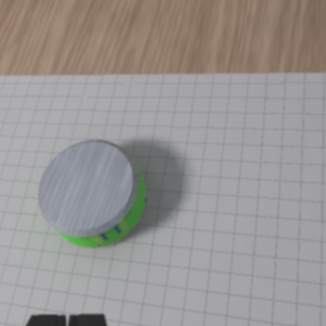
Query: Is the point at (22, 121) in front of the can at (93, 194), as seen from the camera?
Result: no
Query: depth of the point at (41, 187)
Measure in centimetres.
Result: approx. 40.5 cm
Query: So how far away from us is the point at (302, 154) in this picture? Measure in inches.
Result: approx. 16.3 in
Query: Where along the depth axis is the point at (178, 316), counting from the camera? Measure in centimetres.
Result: approx. 37.4 cm
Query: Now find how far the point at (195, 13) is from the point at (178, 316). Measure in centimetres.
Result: approx. 29.0 cm
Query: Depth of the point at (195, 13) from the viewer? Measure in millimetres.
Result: approx. 504 mm
